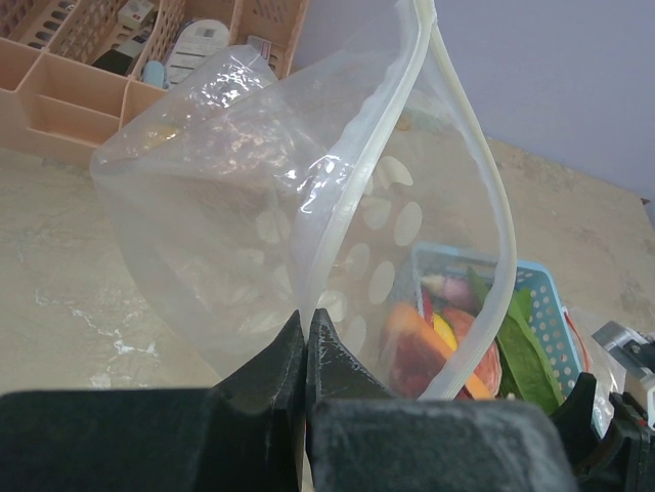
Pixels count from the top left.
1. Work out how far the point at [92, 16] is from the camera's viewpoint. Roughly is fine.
482 millimeters.
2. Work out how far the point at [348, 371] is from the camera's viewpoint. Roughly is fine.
86 millimeters.
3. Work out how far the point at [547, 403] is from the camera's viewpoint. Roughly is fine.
425 millimeters.
